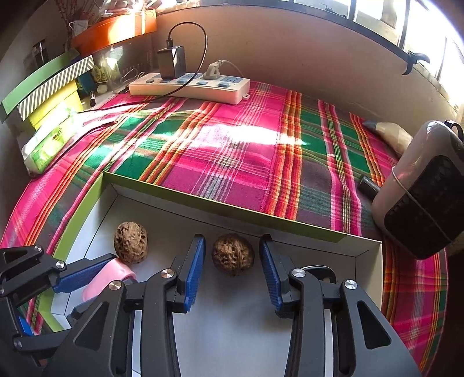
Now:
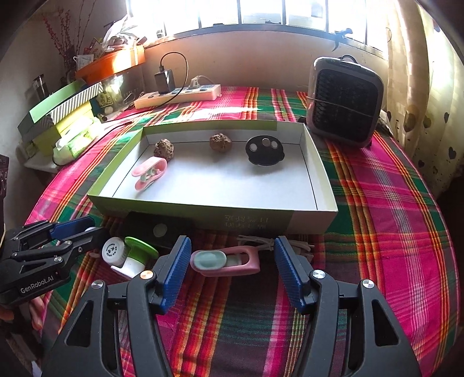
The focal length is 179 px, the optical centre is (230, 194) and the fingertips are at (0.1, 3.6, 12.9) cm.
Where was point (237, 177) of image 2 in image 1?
[248, 332]
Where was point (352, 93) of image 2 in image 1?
[453, 201]
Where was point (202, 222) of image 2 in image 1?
out of view
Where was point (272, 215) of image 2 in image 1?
out of view
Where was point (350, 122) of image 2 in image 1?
[424, 232]
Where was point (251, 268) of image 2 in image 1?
out of view
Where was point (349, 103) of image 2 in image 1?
[440, 211]
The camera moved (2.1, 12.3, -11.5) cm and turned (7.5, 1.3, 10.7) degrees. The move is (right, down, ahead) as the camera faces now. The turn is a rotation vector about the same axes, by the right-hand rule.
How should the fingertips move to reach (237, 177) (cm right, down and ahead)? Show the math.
Match in image 1: (248, 332)
Lens distortion: too large to triangulate
Depth by eye ~ 19.9 cm
Right of the camera = (x - centre x) * depth / focal length = (237 - 230) * 19.9 / 179 = 0.8 cm
Down from the camera = (y - centre y) * depth / focal length = (177 - 194) * 19.9 / 179 = -1.9 cm
Offset = (right, down, depth) - fingertips = (0.8, -1.9, 19.9) - (0.1, 3.6, 12.9) = (0.7, -5.5, 7.0) cm
Is that point where the fingertips would close? no
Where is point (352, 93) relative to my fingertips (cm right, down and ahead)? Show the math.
Match in image 1: (453, 201)
Lens distortion: too large to triangulate
Depth by eye ~ 17.4 cm
Right of the camera ~ 16.8 cm
Down from the camera ~ -14.0 cm
Offset = (right, down, depth) - fingertips = (16.8, -14.0, 17.4) - (0.1, 3.6, 12.9) = (16.7, -17.6, 4.5) cm
Is that point where the fingertips would close? no
